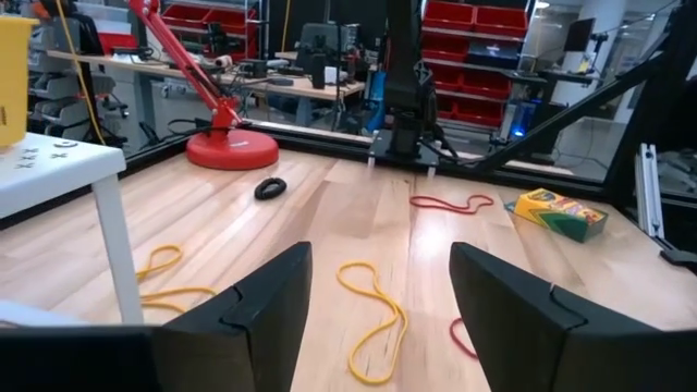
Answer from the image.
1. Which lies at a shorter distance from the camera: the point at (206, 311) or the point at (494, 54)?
Looking at the point at (206, 311) and the point at (494, 54), the camera sits closer to the point at (206, 311).
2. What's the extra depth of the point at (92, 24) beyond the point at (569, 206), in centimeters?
The camera's distance to the point at (92, 24) is greater than its distance to the point at (569, 206) by 156 cm.
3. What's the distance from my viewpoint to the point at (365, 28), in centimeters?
The photo places the point at (365, 28) at a depth of 373 cm.
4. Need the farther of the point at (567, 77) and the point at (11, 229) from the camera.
Of the point at (567, 77) and the point at (11, 229), the camera is farther from the point at (567, 77).
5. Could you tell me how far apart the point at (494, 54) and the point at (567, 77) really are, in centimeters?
The direct distance between the point at (494, 54) and the point at (567, 77) works out to 74 cm.
